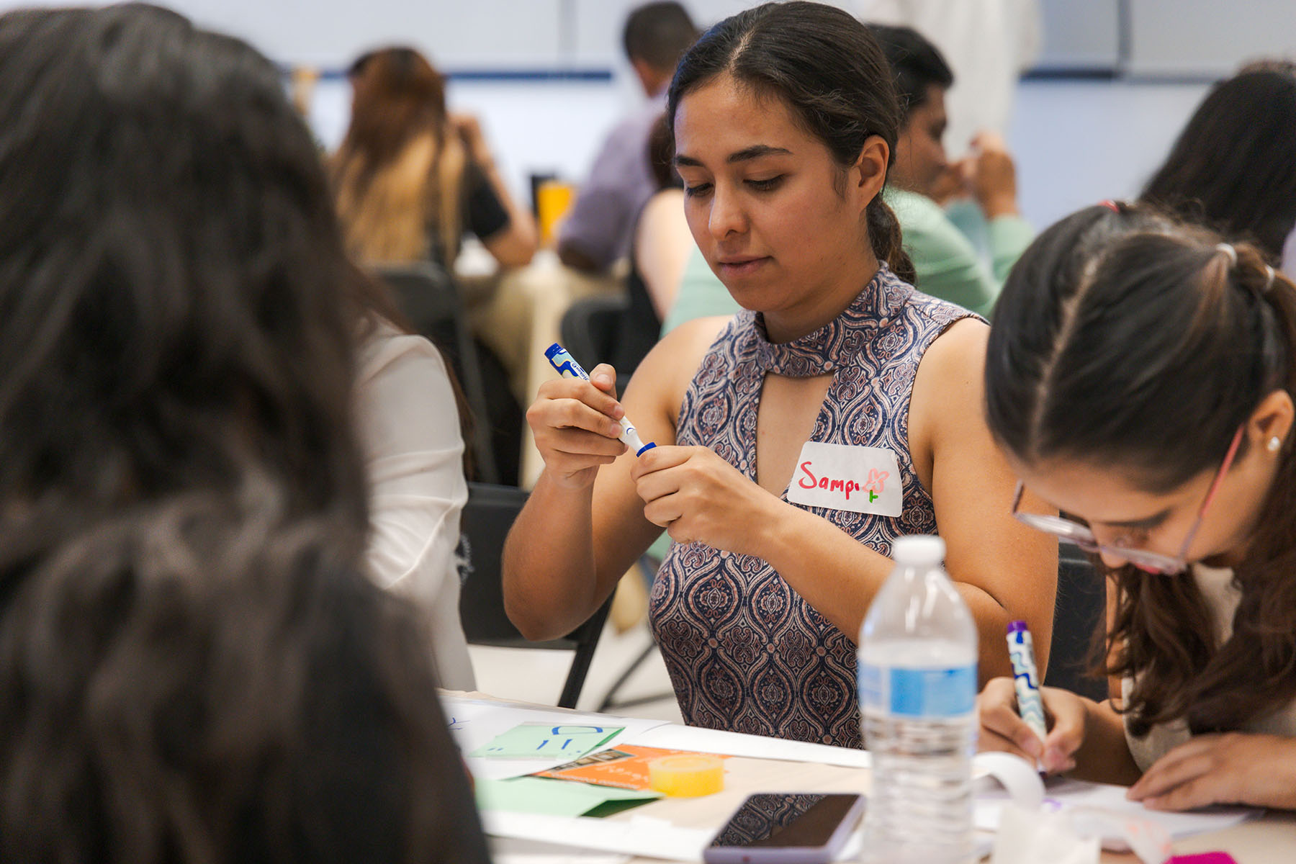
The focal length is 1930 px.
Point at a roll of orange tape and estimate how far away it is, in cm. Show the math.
Pixel: (686, 775)
Edge pixels: (648, 776), (723, 773)
Size in pixels = √((723 − 648)² + (776 − 773)²) = 75 px
Physical size ≈ 4.8 cm
Distance = focal length × physical size / size in pixels = 1930 × 4.8 / 75 = 123.5 cm
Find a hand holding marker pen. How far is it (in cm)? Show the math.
Pixel: (1027, 677)
Edge pixels: (1015, 621), (1041, 742)
Size in pixels = √((1041 − 1015)² + (742 − 621)²) = 124 px
Physical size ≈ 8.0 cm
Distance = focal length × physical size / size in pixels = 1930 × 8.0 / 124 = 124.5 cm
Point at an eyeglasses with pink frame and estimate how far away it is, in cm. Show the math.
Pixel: (1129, 554)
Edge pixels: (1020, 521), (1204, 513)
Size in pixels = √((1204 − 1020)² + (521 − 513)²) = 184 px
Physical size ≈ 11.7 cm
Distance = focal length × physical size / size in pixels = 1930 × 11.7 / 184 = 122.7 cm
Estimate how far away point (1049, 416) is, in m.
1.17
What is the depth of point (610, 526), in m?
1.65
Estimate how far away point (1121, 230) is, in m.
1.20
